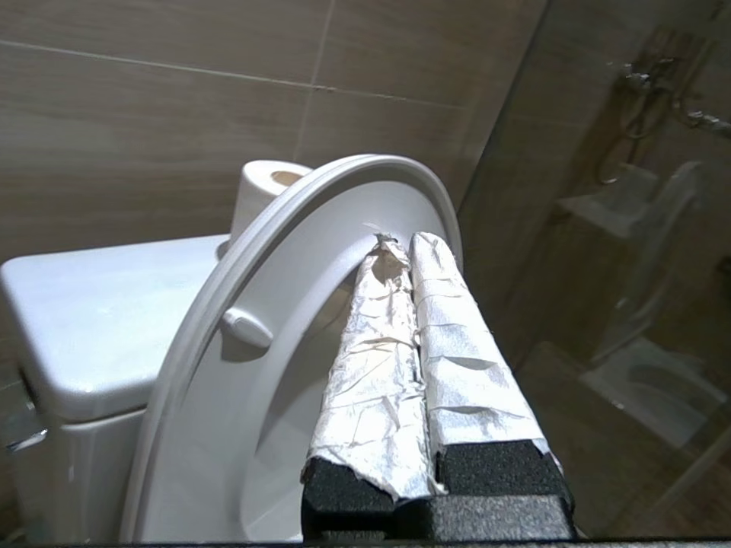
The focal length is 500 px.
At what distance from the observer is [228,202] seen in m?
0.633

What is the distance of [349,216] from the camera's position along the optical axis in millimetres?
364

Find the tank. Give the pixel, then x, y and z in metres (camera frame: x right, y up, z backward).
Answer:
(100, 304), at (-0.210, -0.024, -0.383)

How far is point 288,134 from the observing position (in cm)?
62.9

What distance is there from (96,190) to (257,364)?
298 mm

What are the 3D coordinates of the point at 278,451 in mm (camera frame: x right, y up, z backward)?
(-87, -175, -481)

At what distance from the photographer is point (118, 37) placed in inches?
17.43

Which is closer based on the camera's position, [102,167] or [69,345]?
[69,345]

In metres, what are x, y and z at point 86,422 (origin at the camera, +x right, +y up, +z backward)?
(-0.190, -0.101, -0.327)

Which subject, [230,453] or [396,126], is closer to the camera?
[230,453]

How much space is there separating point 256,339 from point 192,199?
313 mm

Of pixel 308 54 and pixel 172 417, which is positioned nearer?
pixel 172 417

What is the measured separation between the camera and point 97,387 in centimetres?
32.0

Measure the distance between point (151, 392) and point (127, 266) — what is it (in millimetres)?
150

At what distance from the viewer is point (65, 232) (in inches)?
20.42

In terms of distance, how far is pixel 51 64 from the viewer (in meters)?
0.420

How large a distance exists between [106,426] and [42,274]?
0.496ft

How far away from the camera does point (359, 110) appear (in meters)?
0.682
